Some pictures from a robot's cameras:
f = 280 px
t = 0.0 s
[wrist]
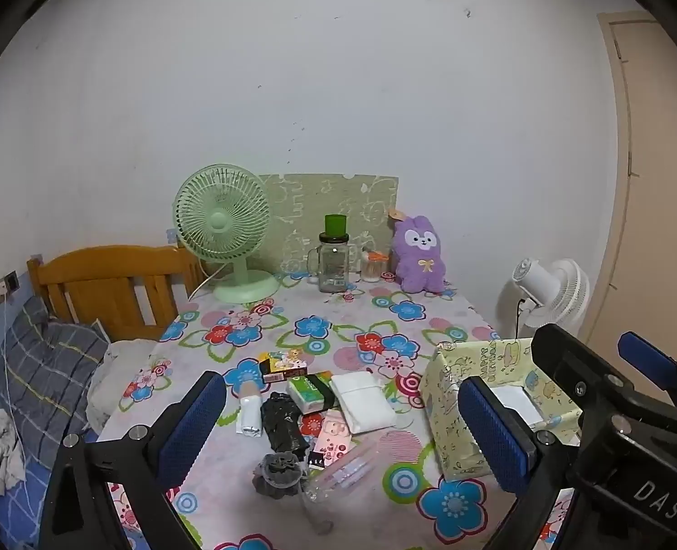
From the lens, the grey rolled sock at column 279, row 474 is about twenty-one centimetres away.
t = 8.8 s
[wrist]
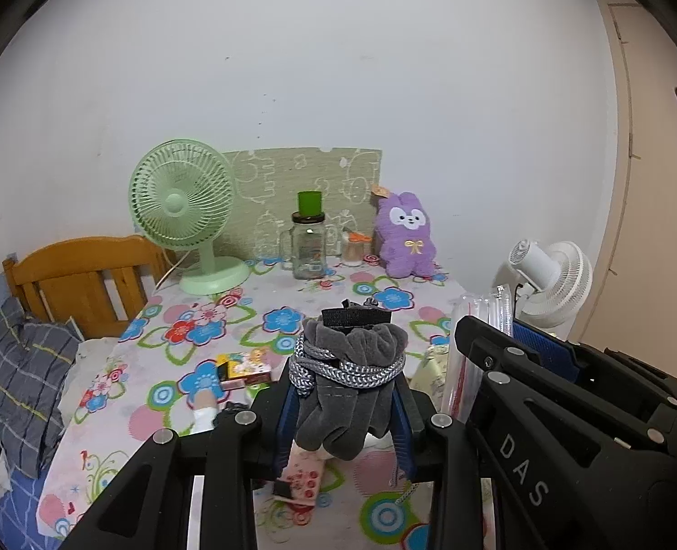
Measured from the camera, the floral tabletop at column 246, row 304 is fifty-two centimetres away.
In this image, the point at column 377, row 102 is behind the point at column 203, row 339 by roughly eighteen centimetres.
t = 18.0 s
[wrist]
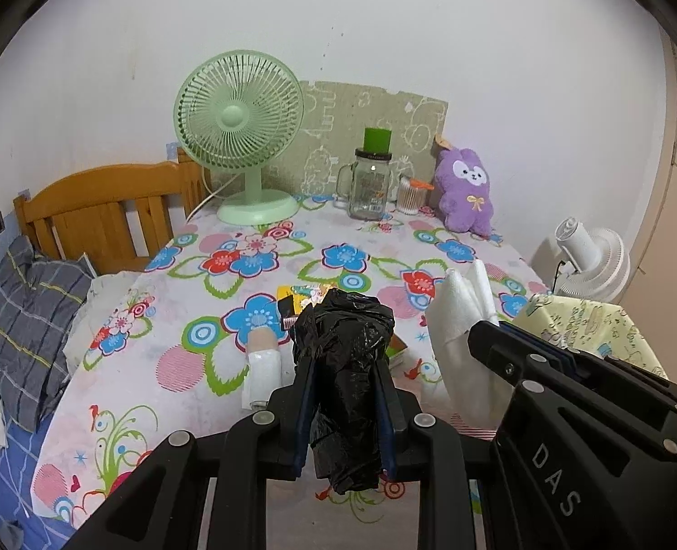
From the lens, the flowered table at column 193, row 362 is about twenty-five centimetres away.
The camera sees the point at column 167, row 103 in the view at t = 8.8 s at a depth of fifty-one centimetres.
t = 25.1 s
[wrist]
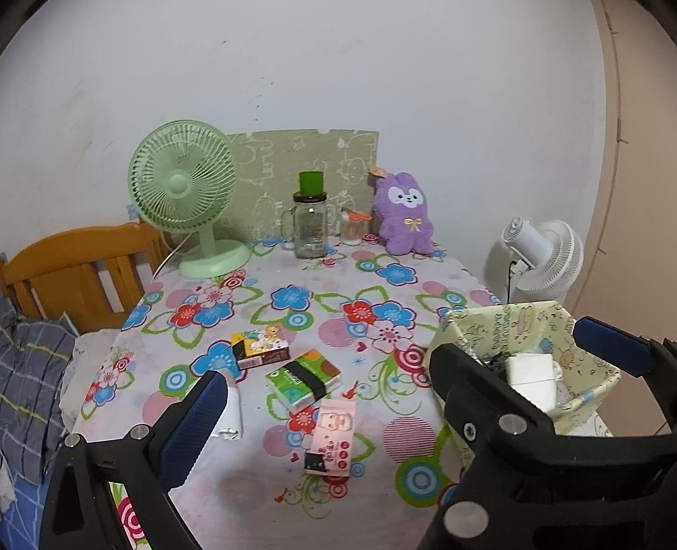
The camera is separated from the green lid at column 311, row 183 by fifty-six centimetres.
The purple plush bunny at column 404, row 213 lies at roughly sixty-three centimetres from the camera.
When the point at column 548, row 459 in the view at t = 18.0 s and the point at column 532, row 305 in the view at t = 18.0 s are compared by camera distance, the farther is the point at column 532, row 305 in the view at t = 18.0 s.
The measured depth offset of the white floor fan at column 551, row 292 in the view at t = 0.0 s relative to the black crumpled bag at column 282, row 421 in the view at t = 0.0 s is forty centimetres.
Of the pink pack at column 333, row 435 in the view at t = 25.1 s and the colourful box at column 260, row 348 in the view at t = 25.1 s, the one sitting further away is the colourful box.
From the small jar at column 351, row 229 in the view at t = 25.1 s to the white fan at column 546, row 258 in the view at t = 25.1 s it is sixty-one centimetres.
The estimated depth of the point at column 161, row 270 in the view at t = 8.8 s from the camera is sixty-five centimetres.
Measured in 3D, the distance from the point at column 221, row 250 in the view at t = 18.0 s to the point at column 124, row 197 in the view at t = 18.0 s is forty-seven centimetres.
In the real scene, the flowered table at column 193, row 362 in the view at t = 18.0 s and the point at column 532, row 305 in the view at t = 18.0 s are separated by thirty-four centimetres, point to point.
